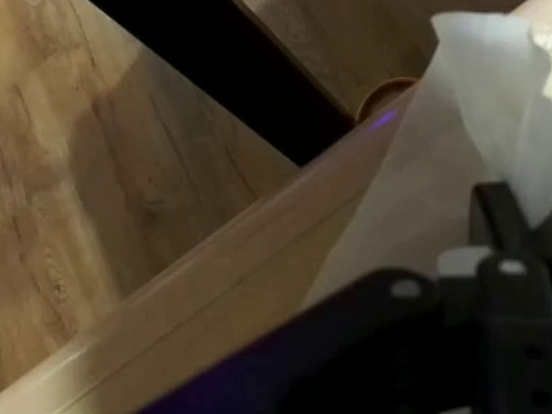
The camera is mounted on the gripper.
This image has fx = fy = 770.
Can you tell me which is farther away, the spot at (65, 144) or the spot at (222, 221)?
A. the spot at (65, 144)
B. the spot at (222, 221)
A

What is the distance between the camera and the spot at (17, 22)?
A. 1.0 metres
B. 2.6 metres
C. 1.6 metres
C

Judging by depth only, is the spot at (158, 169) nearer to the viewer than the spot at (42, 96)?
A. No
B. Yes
B

